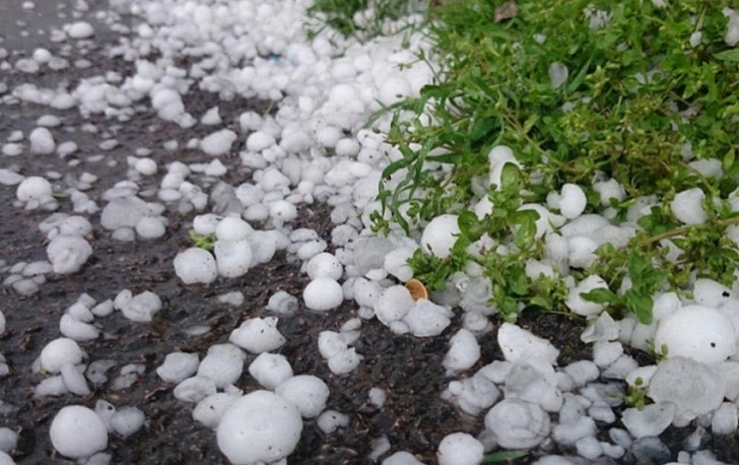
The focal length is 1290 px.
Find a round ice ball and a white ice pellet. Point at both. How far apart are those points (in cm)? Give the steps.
Round ice ball: at (697, 334), depth ≈ 42.9 cm
White ice pellet: at (524, 345), depth ≈ 45.2 cm
Offset in the image plane ≈ 5.5 cm
Depth offset = 45.2 − 42.9 = 2.3 cm
Distance = √(offset in the image plane² + depth offset²) = √(5.5² + 2.3²) = 6.0 cm
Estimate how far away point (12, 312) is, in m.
0.49
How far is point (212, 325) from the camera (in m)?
0.48
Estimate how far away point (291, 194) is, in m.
0.57
